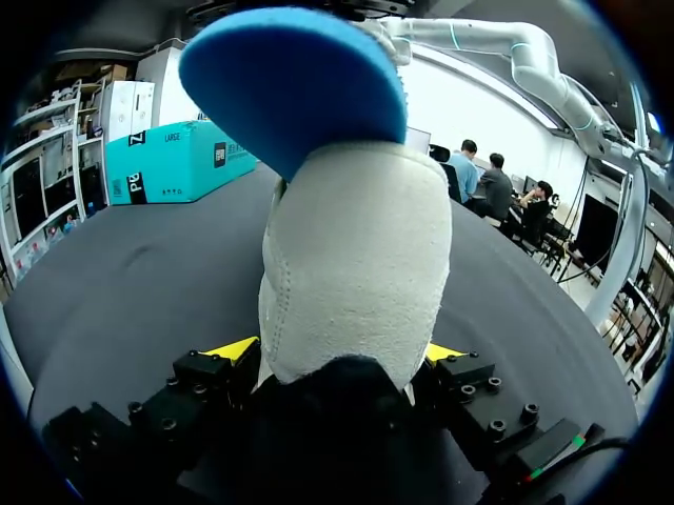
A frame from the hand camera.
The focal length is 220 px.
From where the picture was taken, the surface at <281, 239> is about 6 cm away.
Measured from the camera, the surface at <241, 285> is 18 cm away.
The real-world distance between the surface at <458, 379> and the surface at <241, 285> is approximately 17 cm.
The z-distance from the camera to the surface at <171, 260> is 19 cm.
